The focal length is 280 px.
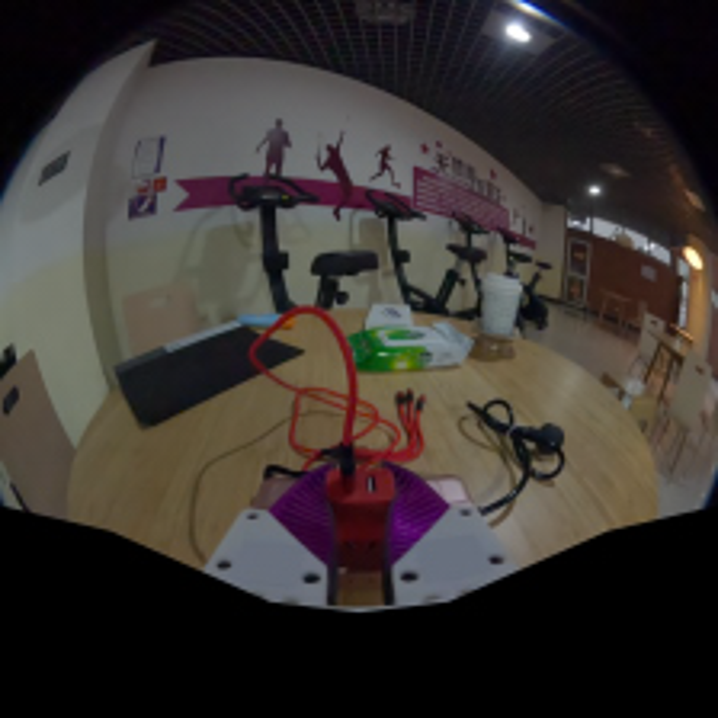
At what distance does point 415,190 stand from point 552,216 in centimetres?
545.4

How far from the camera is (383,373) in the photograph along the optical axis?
1.476 feet

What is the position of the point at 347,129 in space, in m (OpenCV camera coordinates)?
(-0.099, -1.950, 1.791)

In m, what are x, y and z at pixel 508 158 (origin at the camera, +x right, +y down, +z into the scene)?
(2.412, -3.233, 3.148)

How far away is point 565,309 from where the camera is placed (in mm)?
5398

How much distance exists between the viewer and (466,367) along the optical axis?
477 millimetres

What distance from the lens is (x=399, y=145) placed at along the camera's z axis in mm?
2154

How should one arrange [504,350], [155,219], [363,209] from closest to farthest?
[504,350] < [155,219] < [363,209]

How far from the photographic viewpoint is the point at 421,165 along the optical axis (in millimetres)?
2411

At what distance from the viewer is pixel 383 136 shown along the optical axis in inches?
79.17

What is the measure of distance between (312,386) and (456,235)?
3408 millimetres

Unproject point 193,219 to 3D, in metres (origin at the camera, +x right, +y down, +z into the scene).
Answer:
(-1.066, -0.892, 1.407)

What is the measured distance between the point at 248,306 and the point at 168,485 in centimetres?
186.1

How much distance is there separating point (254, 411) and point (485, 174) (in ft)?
14.70

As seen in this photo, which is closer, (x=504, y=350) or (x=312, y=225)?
(x=504, y=350)

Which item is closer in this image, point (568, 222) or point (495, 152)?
point (495, 152)

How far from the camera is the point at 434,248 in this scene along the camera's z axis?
294.0 centimetres

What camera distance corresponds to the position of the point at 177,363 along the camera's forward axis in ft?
1.40

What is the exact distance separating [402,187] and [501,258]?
8.784 ft

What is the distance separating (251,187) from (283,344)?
4.394ft

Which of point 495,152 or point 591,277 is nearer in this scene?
point 495,152

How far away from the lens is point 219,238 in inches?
62.10

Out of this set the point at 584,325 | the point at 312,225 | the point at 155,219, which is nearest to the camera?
the point at 155,219
